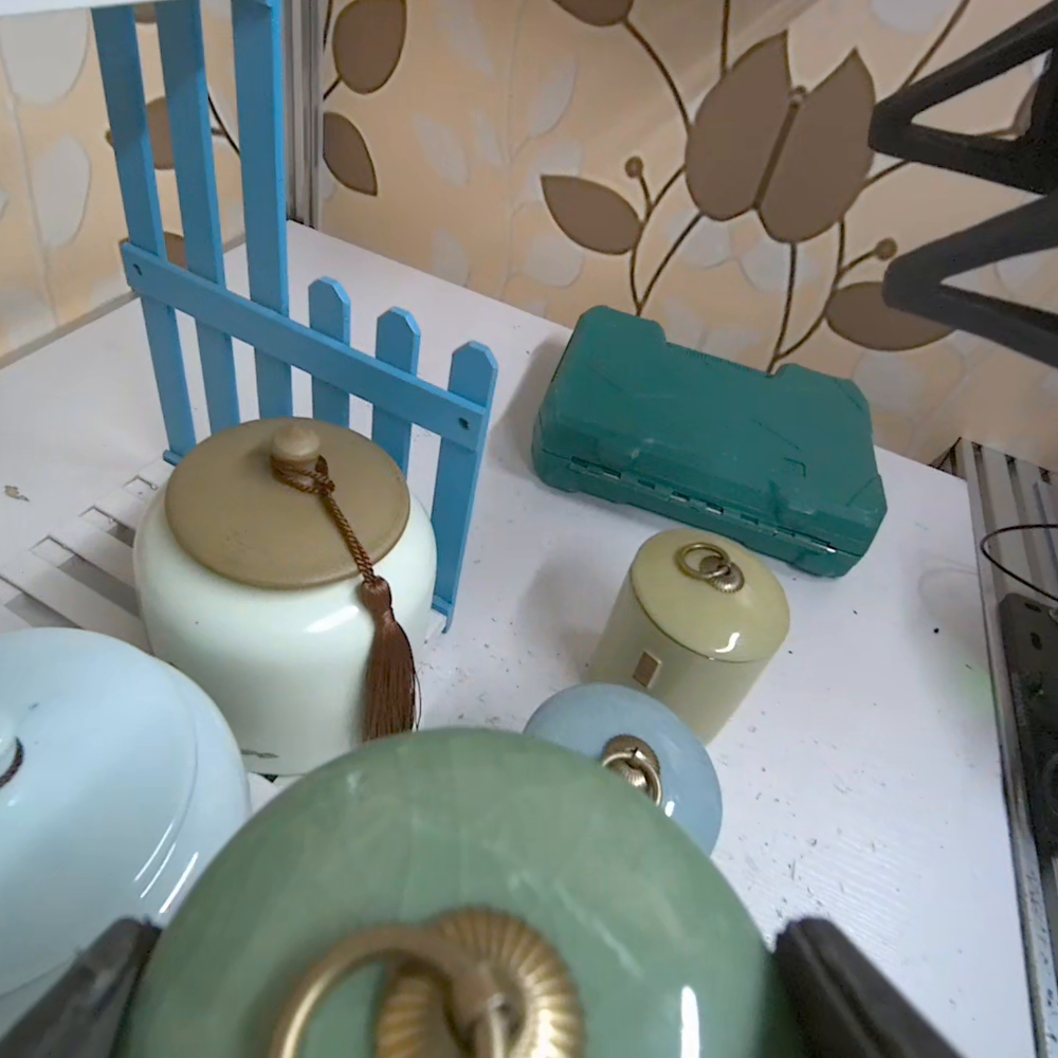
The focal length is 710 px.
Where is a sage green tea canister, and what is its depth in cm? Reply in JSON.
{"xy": [464, 987], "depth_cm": 7.0}
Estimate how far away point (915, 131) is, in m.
0.29
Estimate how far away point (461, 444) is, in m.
0.33
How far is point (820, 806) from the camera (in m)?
0.38
